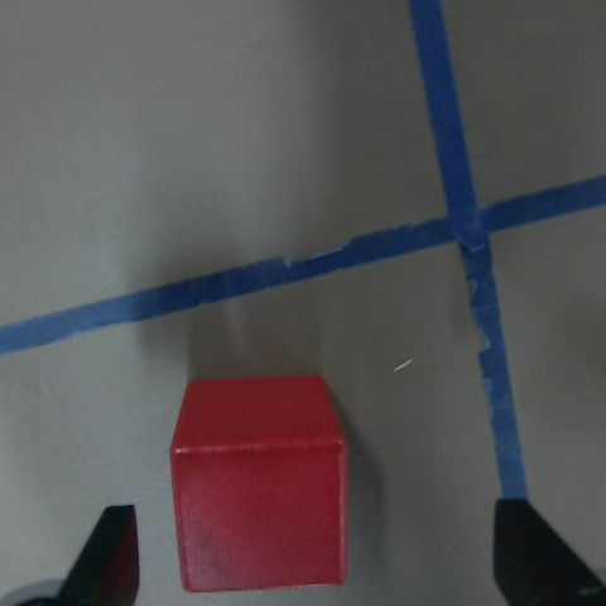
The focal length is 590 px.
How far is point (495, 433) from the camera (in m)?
0.215
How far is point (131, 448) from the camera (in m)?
0.213
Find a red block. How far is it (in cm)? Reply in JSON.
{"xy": [258, 451], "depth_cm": 16.1}
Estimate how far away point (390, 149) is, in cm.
18.8
